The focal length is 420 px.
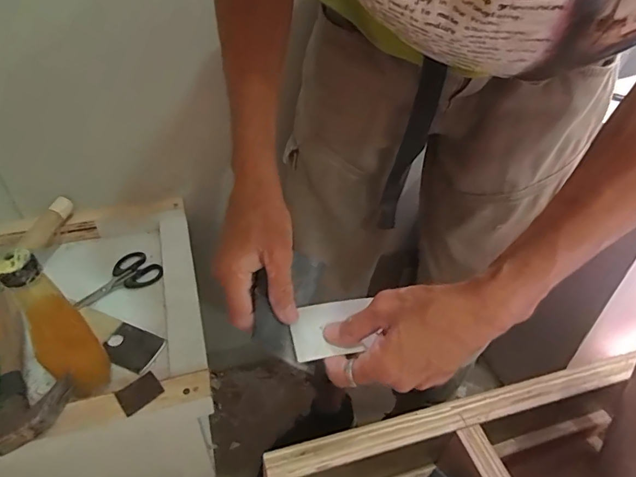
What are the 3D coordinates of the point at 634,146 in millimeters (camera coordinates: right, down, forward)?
(204, -60, 279)

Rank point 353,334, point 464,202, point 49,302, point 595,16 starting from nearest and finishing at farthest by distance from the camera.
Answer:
point 595,16
point 353,334
point 49,302
point 464,202

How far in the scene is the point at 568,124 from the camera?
40.6 cm

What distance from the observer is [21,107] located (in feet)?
1.79

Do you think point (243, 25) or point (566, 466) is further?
point (566, 466)

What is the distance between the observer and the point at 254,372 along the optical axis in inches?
39.07

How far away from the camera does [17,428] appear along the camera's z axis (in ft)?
1.17

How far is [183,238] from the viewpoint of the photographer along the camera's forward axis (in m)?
0.61

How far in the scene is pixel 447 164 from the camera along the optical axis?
19.71 inches

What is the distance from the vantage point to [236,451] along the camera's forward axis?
877 millimetres

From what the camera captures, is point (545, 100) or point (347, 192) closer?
point (545, 100)

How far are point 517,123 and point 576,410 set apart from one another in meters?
0.51

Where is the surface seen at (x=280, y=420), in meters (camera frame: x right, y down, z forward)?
(-0.082, 0.390, 0.907)

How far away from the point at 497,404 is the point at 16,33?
819mm

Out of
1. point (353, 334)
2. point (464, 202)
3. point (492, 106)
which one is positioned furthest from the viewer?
point (464, 202)

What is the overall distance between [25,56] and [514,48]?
0.63 metres

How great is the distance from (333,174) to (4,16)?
47.5cm

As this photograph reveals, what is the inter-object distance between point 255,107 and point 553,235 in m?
0.25

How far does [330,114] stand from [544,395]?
471 millimetres

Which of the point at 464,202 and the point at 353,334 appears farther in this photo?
the point at 464,202

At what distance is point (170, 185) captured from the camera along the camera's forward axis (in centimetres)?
64.7

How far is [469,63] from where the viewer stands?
0.942ft

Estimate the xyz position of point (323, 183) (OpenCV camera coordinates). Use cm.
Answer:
(0.6, -6.7, 50.7)
